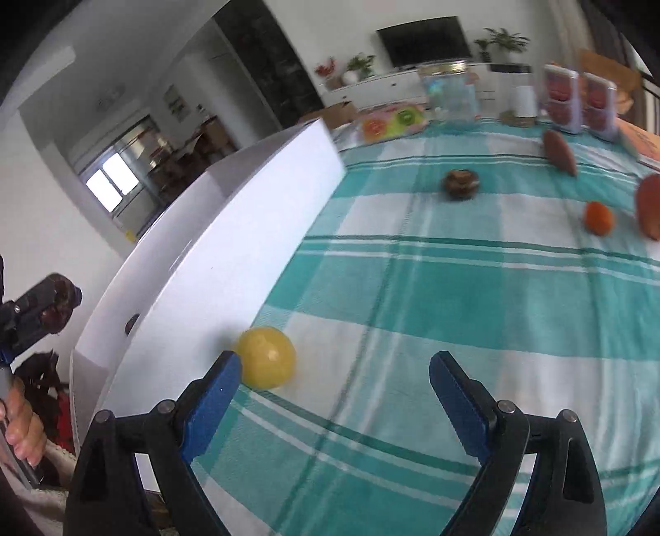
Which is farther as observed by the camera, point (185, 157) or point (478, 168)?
point (185, 157)

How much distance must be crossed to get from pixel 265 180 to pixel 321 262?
105mm

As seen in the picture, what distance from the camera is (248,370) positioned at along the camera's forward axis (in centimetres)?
16.2

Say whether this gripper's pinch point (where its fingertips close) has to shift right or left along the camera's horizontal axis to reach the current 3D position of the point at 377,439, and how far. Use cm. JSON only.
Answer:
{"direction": "right", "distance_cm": 2.5}

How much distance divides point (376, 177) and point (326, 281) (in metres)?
0.179

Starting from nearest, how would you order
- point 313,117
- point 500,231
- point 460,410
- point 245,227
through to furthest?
1. point 460,410
2. point 500,231
3. point 245,227
4. point 313,117

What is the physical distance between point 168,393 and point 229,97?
15.090 ft

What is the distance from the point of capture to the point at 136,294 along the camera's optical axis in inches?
14.14

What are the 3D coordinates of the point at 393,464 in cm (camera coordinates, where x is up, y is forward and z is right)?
(-10.6, 11.9, 3.5)

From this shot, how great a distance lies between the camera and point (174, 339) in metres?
0.176

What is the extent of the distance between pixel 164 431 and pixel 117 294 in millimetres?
428

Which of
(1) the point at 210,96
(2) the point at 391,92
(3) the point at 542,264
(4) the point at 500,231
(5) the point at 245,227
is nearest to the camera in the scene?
(3) the point at 542,264

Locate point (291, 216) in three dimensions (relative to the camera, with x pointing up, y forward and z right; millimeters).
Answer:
(77, 281, -49)

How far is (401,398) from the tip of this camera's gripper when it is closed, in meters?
0.057

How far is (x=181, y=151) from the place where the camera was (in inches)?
123.70

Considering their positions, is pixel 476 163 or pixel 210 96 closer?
pixel 476 163

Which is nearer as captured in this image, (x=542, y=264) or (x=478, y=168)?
(x=542, y=264)

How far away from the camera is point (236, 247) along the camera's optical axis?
0.224 metres

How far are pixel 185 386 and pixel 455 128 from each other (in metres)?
0.514

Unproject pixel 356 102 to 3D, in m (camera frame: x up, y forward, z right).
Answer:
(2.004, 2.280, 0.247)

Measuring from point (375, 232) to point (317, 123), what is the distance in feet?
0.603

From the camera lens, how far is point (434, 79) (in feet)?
0.955

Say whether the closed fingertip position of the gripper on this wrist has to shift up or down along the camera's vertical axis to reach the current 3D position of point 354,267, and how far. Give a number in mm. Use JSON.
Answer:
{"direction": "up", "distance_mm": 51}

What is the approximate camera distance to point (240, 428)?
0.565 ft

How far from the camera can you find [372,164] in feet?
1.153

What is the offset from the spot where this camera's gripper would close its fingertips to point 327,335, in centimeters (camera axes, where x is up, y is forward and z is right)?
(-0.4, 6.8, -0.7)

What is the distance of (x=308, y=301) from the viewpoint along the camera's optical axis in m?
0.229
